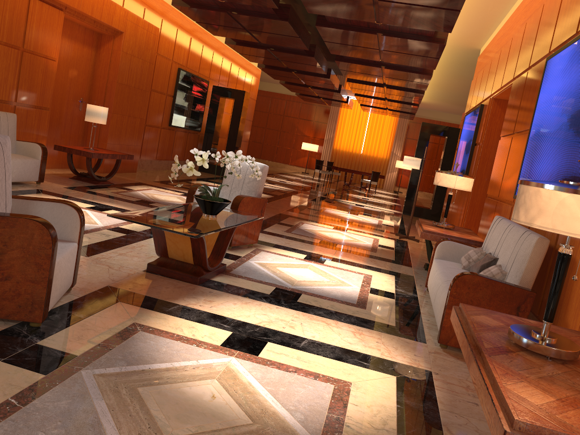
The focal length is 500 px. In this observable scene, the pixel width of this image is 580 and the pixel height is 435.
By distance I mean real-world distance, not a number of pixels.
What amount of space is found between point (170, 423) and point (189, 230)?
1.69m

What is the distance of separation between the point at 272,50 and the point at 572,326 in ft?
31.5

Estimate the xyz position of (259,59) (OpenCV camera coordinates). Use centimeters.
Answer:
(-80, -362, 1318)

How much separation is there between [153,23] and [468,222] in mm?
7617

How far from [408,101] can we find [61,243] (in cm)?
1409

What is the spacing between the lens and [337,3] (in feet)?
22.8

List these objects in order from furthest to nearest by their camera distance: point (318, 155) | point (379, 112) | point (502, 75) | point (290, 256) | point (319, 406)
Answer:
point (318, 155), point (379, 112), point (502, 75), point (290, 256), point (319, 406)

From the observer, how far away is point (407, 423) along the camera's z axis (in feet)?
8.12

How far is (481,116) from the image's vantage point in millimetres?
8855

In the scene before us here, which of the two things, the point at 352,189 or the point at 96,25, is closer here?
the point at 96,25

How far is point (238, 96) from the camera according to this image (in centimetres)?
1418

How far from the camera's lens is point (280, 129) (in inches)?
1016

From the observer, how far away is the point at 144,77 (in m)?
10.6

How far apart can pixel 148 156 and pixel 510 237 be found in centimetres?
933

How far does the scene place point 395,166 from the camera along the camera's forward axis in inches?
942

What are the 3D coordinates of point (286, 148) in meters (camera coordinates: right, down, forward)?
(-0.19, -2.54, 25.81)

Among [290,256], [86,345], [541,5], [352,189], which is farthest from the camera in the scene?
[352,189]

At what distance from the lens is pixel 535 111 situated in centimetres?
507

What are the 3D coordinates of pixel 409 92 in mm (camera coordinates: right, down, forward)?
(3288, -2892, 13774)

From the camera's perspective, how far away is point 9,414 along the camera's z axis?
1954 millimetres

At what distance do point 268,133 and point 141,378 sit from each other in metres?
23.9

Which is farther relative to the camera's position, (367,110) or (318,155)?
(318,155)
